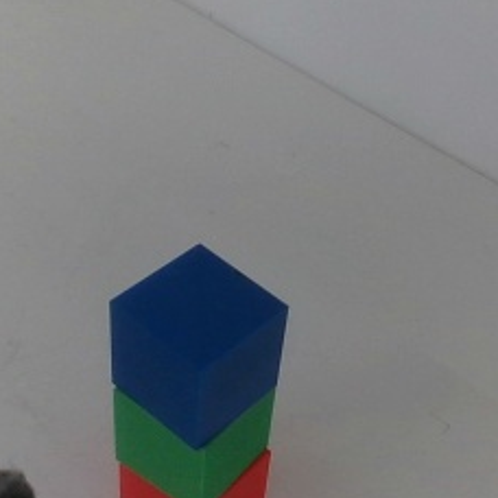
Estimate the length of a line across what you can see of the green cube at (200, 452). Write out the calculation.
Real size ≈ 6.3 cm
Edges: (115, 451), (257, 453)
Apparent size = sqrt((257 - 115)^2 + (453 - 451)^2) = 142 px
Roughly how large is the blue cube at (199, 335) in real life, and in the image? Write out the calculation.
Real size ≈ 6.6 cm
Edges: (143, 405), (246, 278)
Apparent size = sqrt((246 - 143)^2 + (405 - 278)^2) = 164 px
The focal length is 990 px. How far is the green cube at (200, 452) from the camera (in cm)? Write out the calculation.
Depth = focal length * real size / apparent size = 990 * 6.3 / 142 = 43.9 cm
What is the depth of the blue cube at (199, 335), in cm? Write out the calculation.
Depth = focal length * real size / apparent size = 990 * 6.6 / 164 = 39.8 cm
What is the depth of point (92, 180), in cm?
64.9
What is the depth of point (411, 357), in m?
0.578
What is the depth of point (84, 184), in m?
0.645
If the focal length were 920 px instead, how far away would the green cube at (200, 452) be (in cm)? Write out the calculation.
Depth = focal length * real size / apparent size = 920 * 6.3 / 142 = 40.8 cm
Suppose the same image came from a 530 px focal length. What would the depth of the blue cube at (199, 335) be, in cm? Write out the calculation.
Depth = focal length * real size / apparent size = 530 * 6.6 / 164 = 21.3 cm
